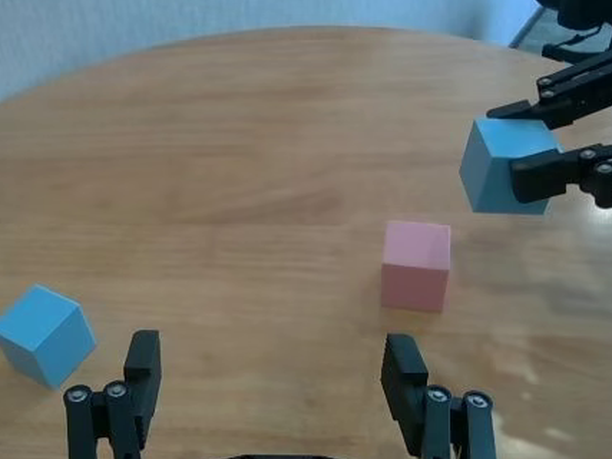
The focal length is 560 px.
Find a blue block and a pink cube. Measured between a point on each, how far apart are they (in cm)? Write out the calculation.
Blue block: pixel (45, 336), depth ≈ 24.7 cm
Pink cube: pixel (417, 247), depth ≈ 26.3 cm
Difference in the image plane ≈ 17.3 cm
Depth difference = 26.3 − 24.7 = 1.6 cm
Total distance = √(difference in the image plane² + depth difference²) = √(17.3² + 1.6²) = 17.4 cm
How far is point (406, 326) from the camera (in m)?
0.265
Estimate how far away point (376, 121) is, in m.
0.412
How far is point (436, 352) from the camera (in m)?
0.252
